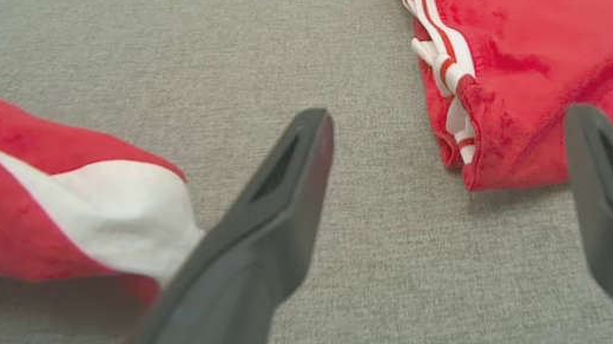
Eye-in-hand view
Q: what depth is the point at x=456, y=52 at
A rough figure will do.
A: 26 centimetres.
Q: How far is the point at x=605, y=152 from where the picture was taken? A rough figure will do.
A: 9 centimetres.
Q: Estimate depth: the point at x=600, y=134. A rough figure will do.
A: 9 centimetres.
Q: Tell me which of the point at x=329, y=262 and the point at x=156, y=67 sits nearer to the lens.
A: The point at x=329, y=262.
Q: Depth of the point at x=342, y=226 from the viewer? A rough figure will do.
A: 23 centimetres.
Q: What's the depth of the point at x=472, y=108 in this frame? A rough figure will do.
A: 20 centimetres.
